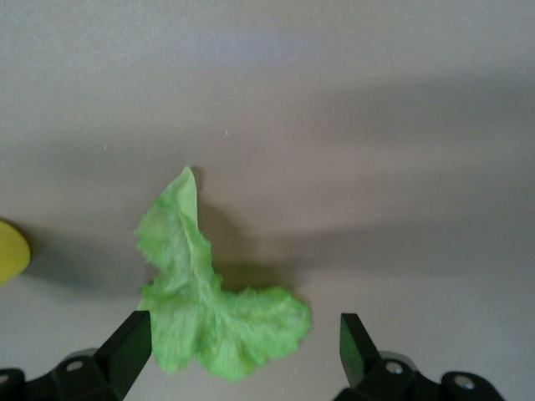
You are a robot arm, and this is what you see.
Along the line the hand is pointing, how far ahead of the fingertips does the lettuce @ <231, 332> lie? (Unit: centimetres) It's 6.9 centimetres.
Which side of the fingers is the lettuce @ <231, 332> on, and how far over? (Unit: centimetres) 1.7 centimetres to the left.
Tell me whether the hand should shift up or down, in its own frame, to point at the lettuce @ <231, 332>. The gripper should go down.
